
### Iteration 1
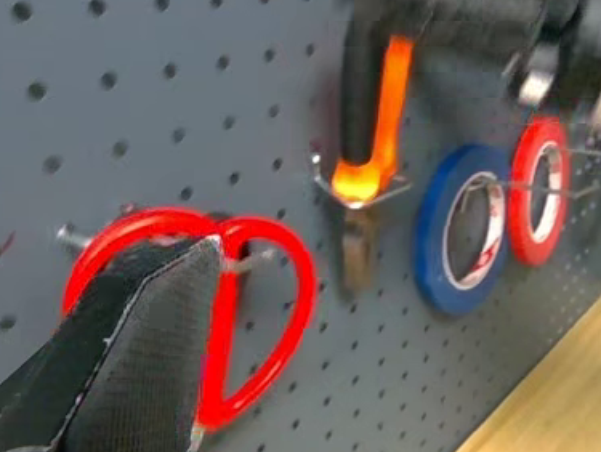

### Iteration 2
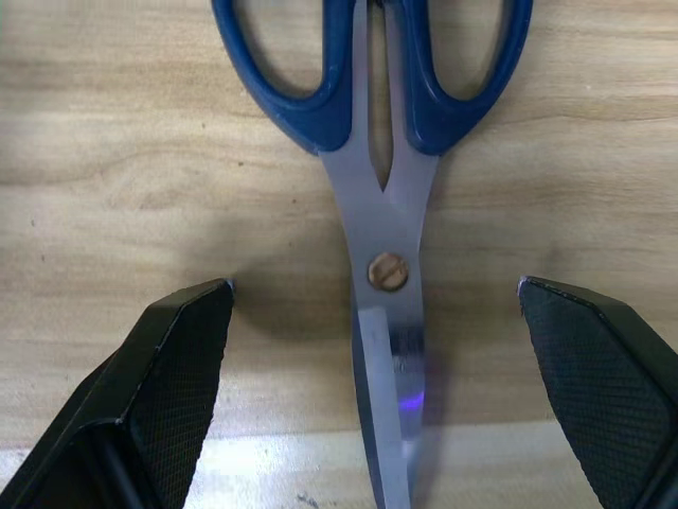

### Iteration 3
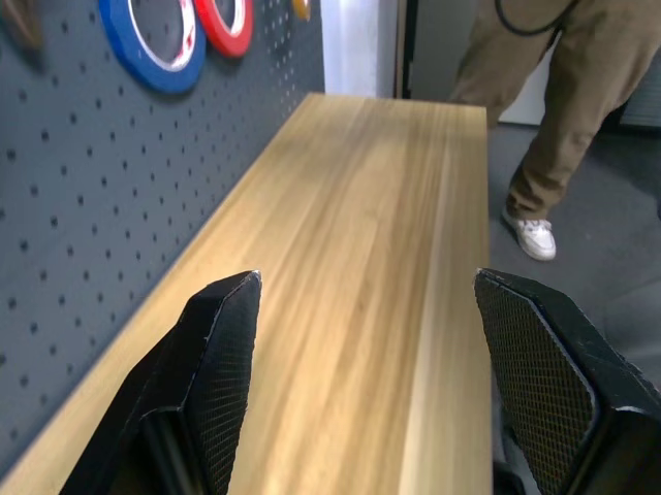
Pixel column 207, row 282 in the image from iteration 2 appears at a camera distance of 9.7cm.
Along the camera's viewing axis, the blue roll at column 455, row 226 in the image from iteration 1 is 40.4cm out.
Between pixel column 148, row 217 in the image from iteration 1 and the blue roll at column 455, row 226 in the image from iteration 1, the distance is 24.6cm.
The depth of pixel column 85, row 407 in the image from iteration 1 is 6.6cm.
